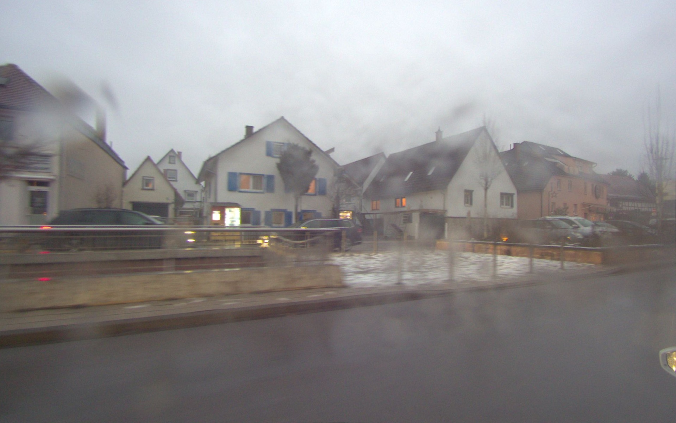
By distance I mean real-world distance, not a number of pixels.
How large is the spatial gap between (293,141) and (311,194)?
363 cm

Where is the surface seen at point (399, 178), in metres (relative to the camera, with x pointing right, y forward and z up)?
(5.97, 35.45, 3.52)

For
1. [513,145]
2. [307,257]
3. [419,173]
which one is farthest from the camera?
[513,145]

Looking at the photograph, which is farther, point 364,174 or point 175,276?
point 364,174

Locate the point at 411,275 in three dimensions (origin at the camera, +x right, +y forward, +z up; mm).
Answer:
(1741, 8522, -1437)

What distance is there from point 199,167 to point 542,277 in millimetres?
22499

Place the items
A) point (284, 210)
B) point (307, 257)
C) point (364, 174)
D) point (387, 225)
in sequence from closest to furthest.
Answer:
point (307, 257)
point (284, 210)
point (387, 225)
point (364, 174)

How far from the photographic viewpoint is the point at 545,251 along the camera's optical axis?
12154mm

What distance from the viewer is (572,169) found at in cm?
4329

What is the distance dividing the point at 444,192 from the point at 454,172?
1.94m

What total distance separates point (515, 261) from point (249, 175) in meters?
16.8

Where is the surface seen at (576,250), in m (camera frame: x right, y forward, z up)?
(7.70, 11.33, -1.15)

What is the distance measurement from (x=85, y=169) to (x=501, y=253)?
2332cm

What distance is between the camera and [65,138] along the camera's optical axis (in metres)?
17.9

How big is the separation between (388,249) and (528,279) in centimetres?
680

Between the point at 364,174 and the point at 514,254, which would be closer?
the point at 514,254

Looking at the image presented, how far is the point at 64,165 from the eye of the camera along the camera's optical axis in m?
17.9

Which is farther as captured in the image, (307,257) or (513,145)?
(513,145)

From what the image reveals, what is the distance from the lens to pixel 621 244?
37.8 feet

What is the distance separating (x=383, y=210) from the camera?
3125 cm

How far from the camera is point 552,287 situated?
288 inches

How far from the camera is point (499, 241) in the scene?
45.0 feet

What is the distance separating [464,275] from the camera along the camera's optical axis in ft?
27.2
